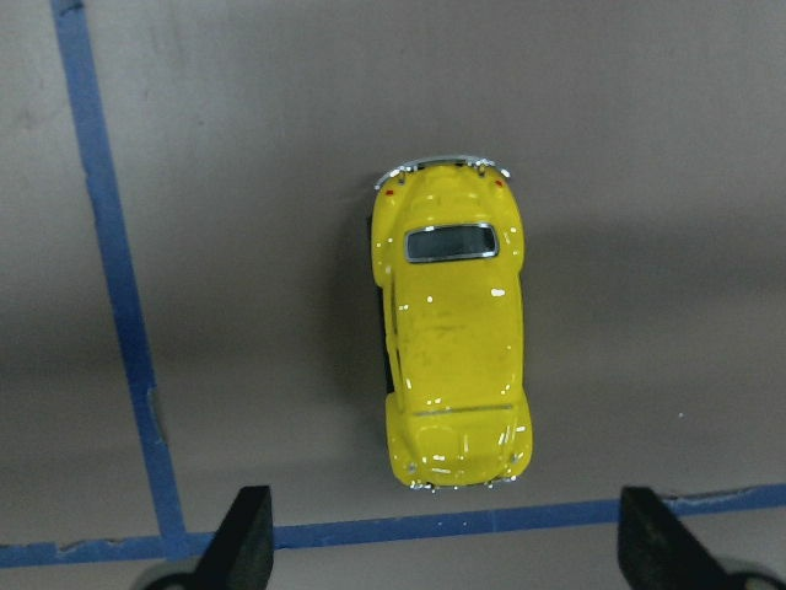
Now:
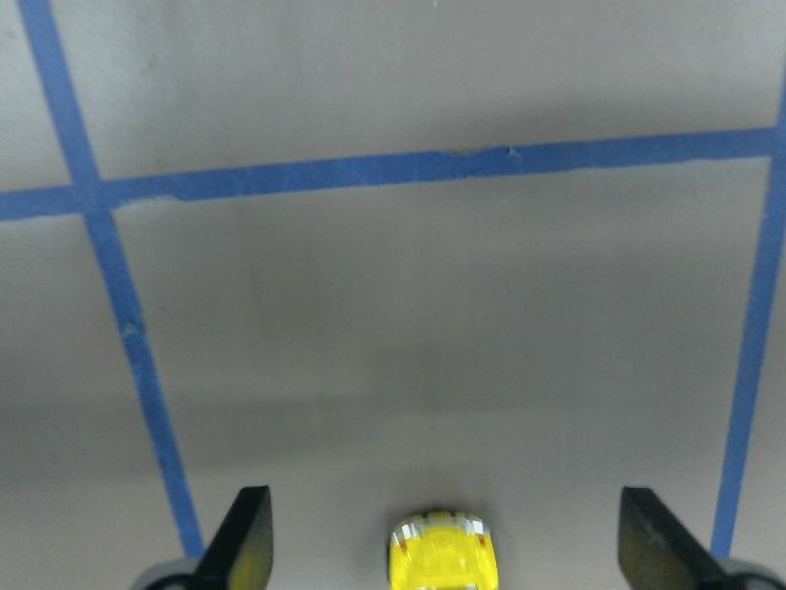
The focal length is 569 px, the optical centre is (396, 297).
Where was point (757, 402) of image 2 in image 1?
out of view
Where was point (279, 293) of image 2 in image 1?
out of view
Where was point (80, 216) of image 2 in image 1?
out of view
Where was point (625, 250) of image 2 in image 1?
out of view
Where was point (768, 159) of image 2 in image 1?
out of view
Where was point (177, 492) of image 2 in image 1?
[118, 255]
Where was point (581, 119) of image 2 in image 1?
out of view
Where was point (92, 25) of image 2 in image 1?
out of view
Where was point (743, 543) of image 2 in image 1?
out of view
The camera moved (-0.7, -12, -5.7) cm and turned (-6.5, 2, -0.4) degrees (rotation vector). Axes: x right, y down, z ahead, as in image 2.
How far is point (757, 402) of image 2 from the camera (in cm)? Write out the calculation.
In image 1: out of view, so can't triangulate
Depth ≈ 23.5 cm
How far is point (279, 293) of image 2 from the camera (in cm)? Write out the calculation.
In image 1: out of view, so can't triangulate
Depth ≈ 21.2 cm
